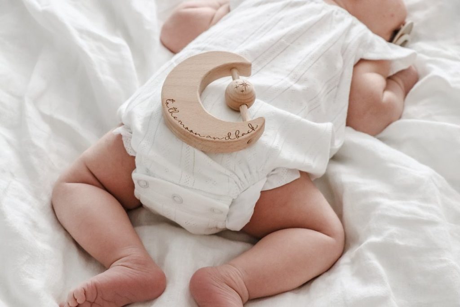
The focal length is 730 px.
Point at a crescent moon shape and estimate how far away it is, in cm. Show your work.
Pixel: (193, 110)
Edge pixels: (186, 59), (226, 151)
Span in the image = √((226 − 186)² + (151 − 59)²) = 100 px
Actual span ≈ 9.2 cm
Depth = focal length × actual span ÷ span in the image = 730 × 9.2 ÷ 100 = 67.2 cm
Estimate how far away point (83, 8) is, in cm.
87.8
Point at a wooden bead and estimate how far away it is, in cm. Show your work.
Pixel: (240, 94)
Edge pixels: (227, 102), (253, 85)
Span in the image = √((253 − 227)² + (102 − 85)²) = 31 px
Actual span ≈ 2.9 cm
Depth = focal length × actual span ÷ span in the image = 730 × 2.9 ÷ 31 = 68.3 cm
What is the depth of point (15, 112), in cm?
75.3
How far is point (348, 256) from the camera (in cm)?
69.7
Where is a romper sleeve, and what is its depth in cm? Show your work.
Pixel: (386, 52)
Edge pixels: (363, 41), (413, 63)
Span in the image = √((413 − 363)² + (63 − 41)²) = 55 px
Actual span ≈ 6.4 cm
Depth = focal length × actual span ÷ span in the image = 730 × 6.4 ÷ 55 = 84.9 cm
